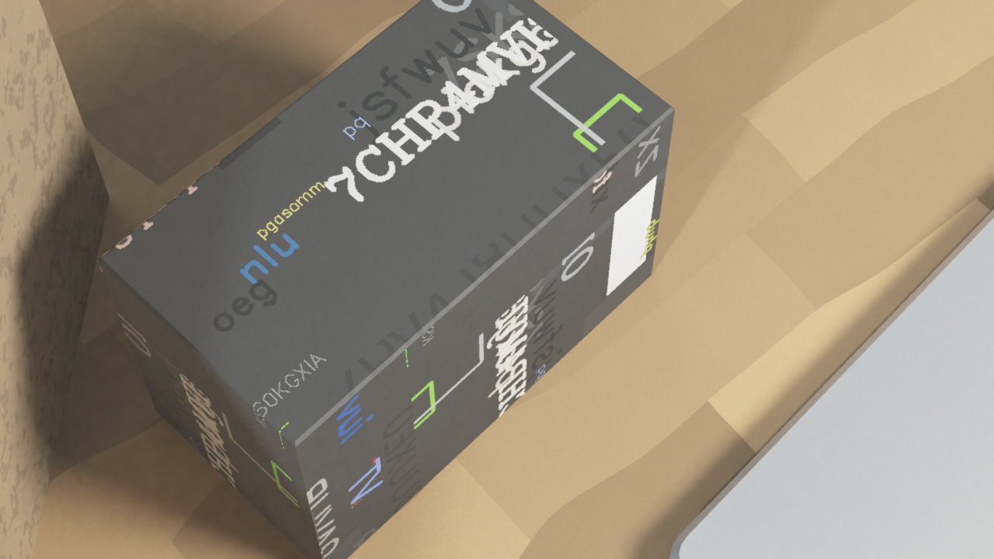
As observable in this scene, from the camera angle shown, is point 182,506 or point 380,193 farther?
point 182,506

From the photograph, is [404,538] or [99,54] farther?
[99,54]

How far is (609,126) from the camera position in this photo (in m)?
0.419

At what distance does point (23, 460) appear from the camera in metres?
0.441

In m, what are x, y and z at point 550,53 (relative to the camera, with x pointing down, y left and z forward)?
(-0.053, -0.013, 0.430)

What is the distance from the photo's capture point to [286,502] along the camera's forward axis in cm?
42.6

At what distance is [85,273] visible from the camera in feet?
1.589

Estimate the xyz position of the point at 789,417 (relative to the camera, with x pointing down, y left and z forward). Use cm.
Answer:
(3.6, -7.6, 47.1)

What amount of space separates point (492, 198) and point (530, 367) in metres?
0.069

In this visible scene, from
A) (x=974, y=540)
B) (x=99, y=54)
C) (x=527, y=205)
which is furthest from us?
(x=99, y=54)

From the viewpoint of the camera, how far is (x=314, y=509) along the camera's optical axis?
0.413m

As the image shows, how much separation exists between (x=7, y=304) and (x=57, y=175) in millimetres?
46

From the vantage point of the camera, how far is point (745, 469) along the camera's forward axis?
1.485 feet

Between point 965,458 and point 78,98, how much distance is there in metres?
0.265

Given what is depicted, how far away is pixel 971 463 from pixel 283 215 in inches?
7.16

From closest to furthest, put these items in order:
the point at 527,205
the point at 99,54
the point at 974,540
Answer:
the point at 527,205 < the point at 974,540 < the point at 99,54

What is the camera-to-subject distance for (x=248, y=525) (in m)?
0.457

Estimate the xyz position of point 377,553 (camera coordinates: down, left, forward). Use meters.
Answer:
(0.068, 0.030, 0.453)

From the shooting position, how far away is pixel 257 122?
0.517 meters

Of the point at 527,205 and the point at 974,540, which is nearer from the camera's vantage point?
the point at 527,205

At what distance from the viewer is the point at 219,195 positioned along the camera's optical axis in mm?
411

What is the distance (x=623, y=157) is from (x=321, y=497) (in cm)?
10.4

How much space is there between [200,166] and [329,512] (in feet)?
0.430
